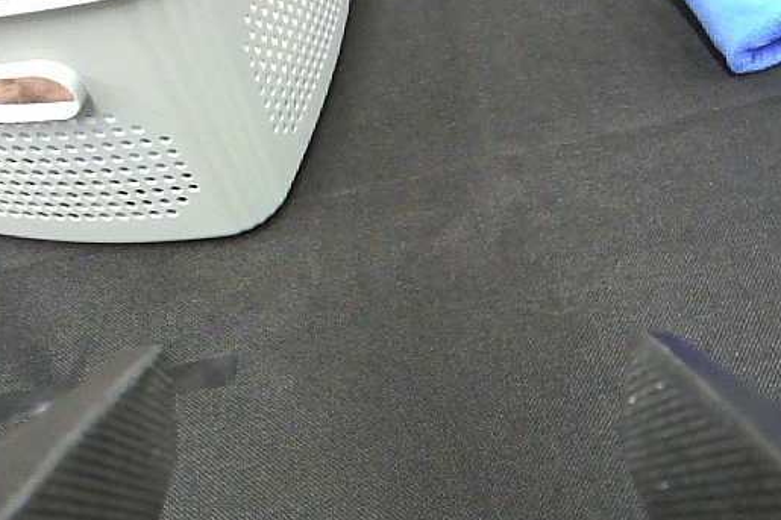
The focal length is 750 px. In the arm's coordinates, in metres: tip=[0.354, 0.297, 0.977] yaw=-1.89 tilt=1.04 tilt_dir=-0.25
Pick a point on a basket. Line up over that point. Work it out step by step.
Basket: pixel (197, 61)
Spot straight below the gripper: below the image
Offset right in the image ≈ -0.102 m
Offset up in the image ≈ 0.220 m
Image right, in the arm's axes = (cos(yaw), sin(yaw)) = (cos(-1.89), sin(-1.89)) = (-0.314, -0.949)
Image up, in the arm's axes = (-sin(yaw), cos(yaw)) = (0.949, -0.314)
Move = offset right * image right + offset up * image up = -0.102 * (-0.314, -0.949) + 0.220 * (0.949, -0.314) = (0.241, 0.028) m
Target = tip + move = (0.354, 0.297) + (0.241, 0.028) = (0.595, 0.325) m
Distance to move = sqrt(0.241^2 + 0.028^2) = 0.243 m
Lined up to begin with (within 0.02 m)? 0.243 >= 0.02, so no
